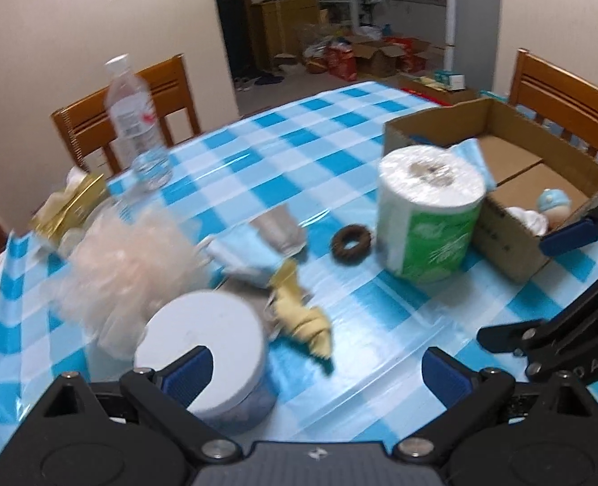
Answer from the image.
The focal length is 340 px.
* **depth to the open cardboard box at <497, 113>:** 18.5 inches
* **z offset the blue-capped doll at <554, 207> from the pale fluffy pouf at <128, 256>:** 2.7 inches
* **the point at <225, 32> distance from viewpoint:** 128.6 inches
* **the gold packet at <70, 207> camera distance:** 16.5 inches
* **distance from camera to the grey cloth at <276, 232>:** 14.1 inches
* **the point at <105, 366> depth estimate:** 11.3 inches
